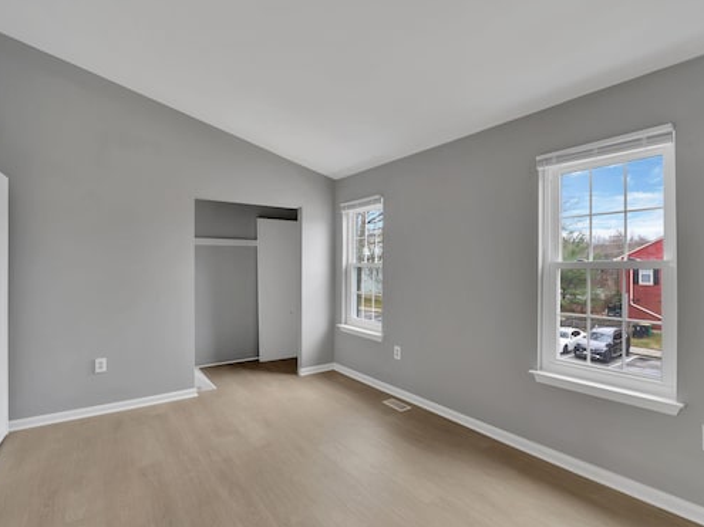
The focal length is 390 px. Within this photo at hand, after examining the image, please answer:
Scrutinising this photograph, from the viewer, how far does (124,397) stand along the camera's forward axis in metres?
3.77

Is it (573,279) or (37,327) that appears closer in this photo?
(573,279)

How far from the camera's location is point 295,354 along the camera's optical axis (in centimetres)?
577

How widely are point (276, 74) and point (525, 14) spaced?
1787 mm

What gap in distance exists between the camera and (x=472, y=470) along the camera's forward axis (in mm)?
2527

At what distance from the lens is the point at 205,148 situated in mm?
4146

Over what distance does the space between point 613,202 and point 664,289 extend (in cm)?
59

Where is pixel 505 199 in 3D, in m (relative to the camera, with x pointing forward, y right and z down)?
(2.92, 1.16, -0.48)

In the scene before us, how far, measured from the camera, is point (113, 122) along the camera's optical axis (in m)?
3.74

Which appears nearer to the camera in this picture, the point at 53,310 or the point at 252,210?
the point at 53,310

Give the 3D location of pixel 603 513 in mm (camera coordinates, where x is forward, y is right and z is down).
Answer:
(2047, 1353, 1343)

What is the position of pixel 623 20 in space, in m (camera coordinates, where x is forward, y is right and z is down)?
(1.84, 1.31, -1.17)

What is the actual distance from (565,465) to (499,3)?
2757 millimetres

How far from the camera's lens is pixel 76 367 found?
3579mm

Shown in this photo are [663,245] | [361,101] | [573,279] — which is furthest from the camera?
[361,101]

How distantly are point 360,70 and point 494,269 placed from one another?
68.9 inches

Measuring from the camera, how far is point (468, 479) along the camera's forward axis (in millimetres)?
2426

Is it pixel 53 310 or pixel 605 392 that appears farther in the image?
pixel 53 310

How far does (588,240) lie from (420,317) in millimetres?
1645

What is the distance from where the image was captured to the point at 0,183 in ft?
9.86

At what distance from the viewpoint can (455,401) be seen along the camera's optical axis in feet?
10.9

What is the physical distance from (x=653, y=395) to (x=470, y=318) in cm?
132

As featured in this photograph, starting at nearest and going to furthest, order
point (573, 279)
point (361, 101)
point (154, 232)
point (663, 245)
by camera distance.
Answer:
point (663, 245)
point (573, 279)
point (361, 101)
point (154, 232)
